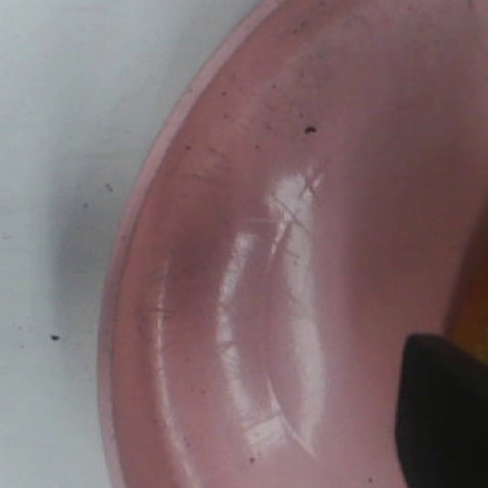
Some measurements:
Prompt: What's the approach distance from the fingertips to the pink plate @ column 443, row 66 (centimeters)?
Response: ~7.7 centimeters.

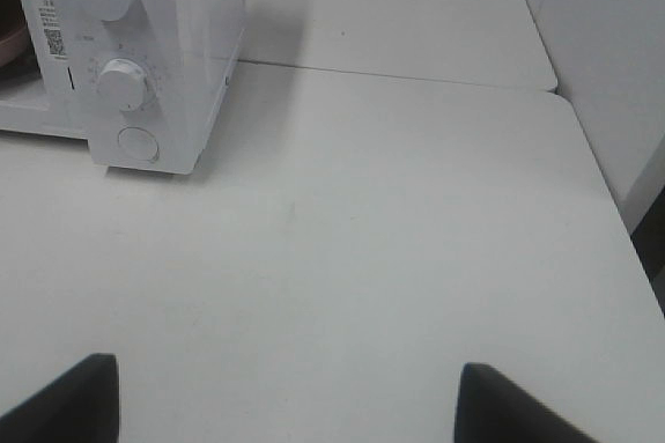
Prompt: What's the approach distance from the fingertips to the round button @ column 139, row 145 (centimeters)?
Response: ~40.9 centimeters.

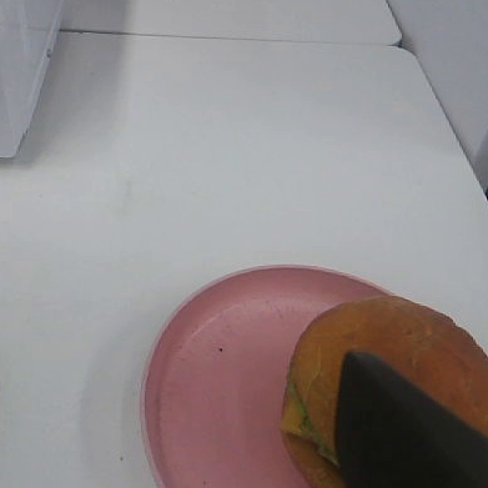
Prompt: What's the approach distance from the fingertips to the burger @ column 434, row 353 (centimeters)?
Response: ~14.8 centimeters.

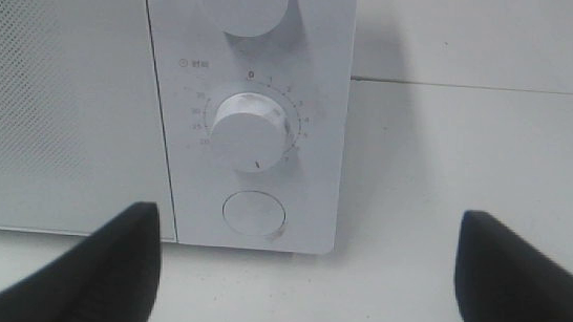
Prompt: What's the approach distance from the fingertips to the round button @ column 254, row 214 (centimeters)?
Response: ~15.3 centimeters.

